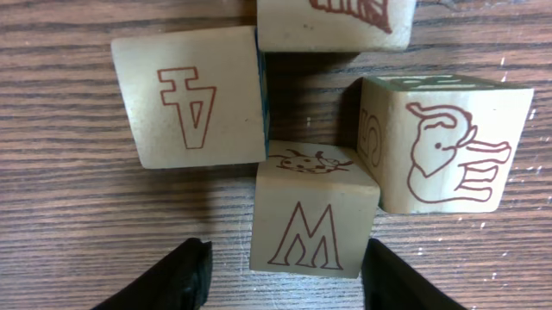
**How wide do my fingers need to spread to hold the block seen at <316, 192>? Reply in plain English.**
About 30mm.

